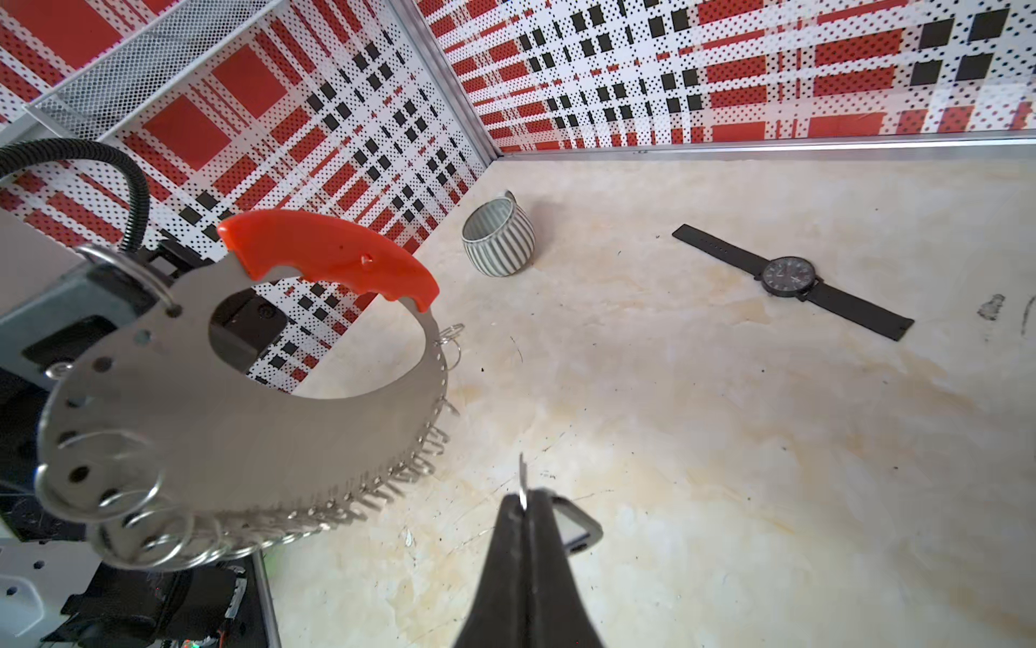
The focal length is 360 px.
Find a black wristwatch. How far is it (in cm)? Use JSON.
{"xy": [789, 277], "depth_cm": 32.4}
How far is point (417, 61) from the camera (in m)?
0.71
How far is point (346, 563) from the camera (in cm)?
38.7
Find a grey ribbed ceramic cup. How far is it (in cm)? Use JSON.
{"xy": [498, 235], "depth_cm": 47.7}
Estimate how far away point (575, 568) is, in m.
0.28
